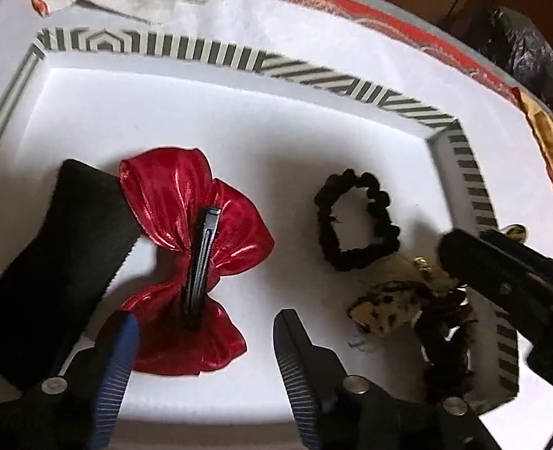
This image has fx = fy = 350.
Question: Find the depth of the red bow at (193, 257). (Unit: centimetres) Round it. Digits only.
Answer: 15

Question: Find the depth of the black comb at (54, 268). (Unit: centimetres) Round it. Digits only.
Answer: 12

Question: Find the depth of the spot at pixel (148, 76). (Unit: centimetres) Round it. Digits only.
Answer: 21

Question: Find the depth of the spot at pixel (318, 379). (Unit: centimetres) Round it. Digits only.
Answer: 8

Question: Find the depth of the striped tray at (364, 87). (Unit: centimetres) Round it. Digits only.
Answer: 24

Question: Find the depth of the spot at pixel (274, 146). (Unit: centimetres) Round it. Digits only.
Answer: 22

